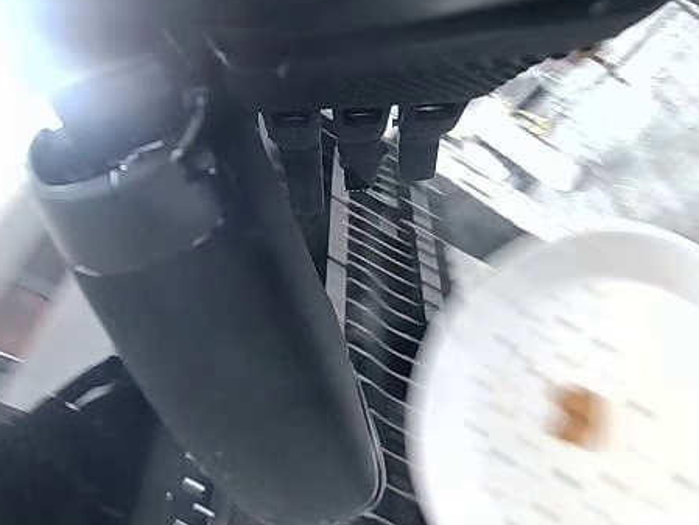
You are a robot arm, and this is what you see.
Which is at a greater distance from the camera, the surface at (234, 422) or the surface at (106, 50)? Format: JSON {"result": "surface at (234, 422)"}
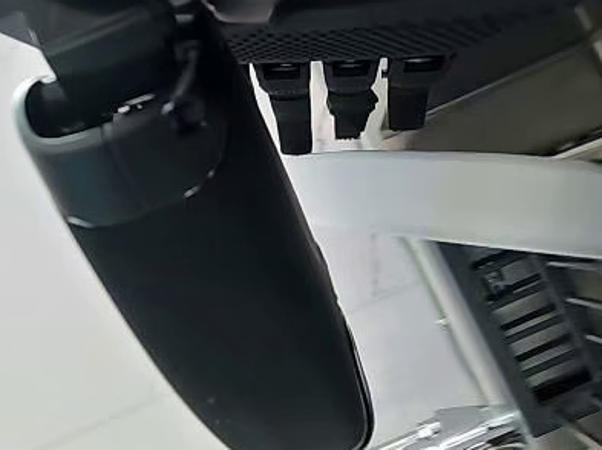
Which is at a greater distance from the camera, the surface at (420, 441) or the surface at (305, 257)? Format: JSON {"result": "surface at (420, 441)"}
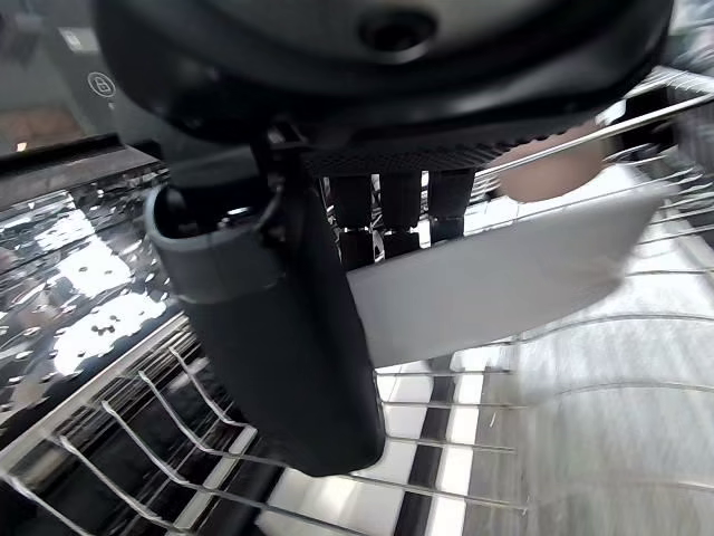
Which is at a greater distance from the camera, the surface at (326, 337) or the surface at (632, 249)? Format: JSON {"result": "surface at (632, 249)"}
